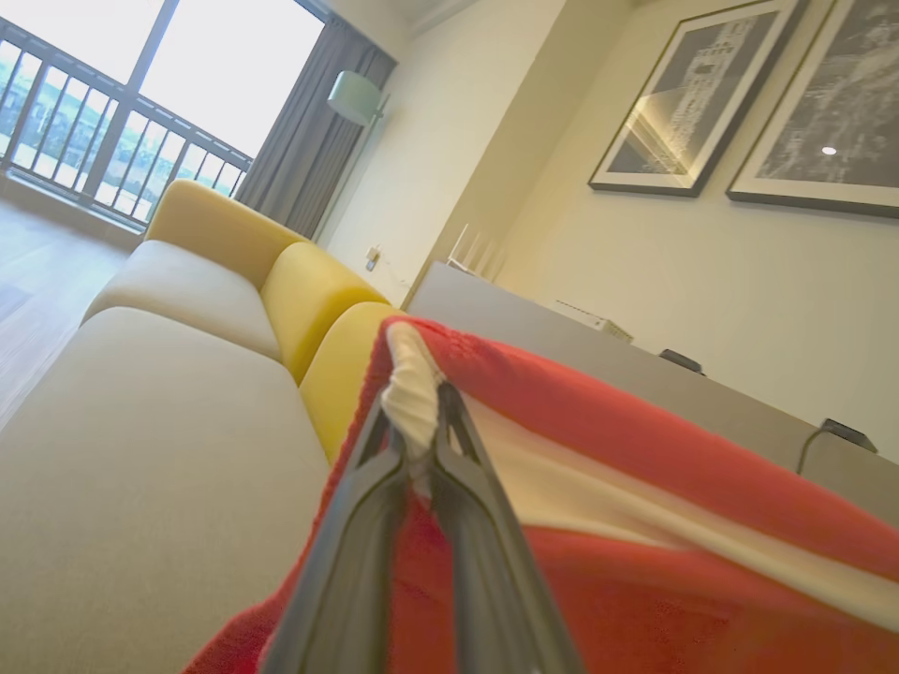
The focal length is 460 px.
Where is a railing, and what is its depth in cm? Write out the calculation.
Pixel: (5, 96)
Opposite edges: (36, 181), (95, 70)
Apparent size = √((95 - 36)² + (181 - 70)²) = 126 px
True size ≈ 69.5 cm
Distance from the camera = focal length × true size / apparent size = 460 × 69.5 / 126 = 253.7 cm
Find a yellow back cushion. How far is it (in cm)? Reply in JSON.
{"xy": [333, 380], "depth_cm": 121.2}
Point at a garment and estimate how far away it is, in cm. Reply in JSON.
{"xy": [720, 569], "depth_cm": 11.8}
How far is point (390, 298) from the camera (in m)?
1.78
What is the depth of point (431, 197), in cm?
185.0
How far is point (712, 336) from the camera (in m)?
1.04
